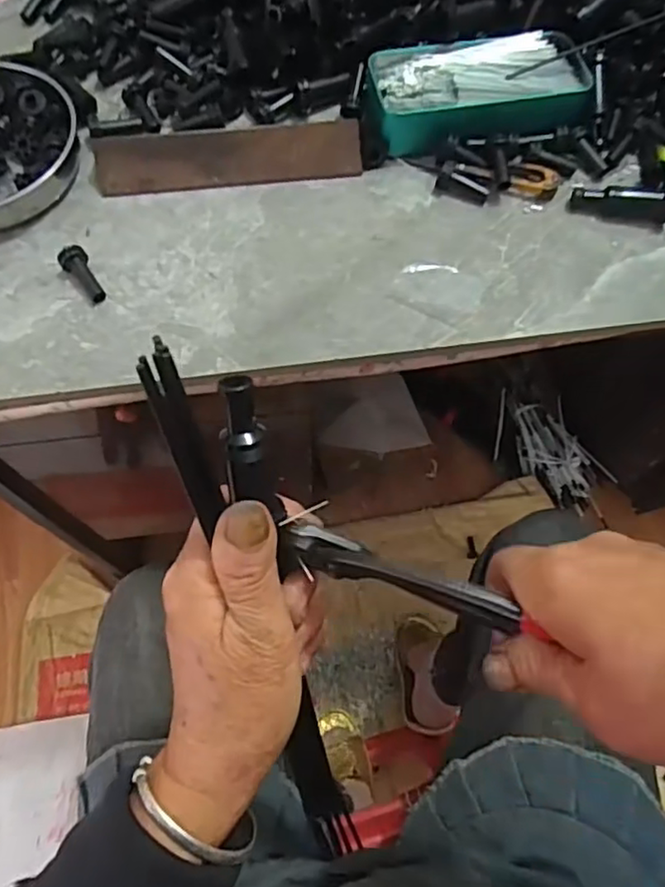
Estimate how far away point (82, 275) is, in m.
0.399
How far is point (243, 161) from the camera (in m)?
0.435
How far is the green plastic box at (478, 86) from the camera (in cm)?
45.6
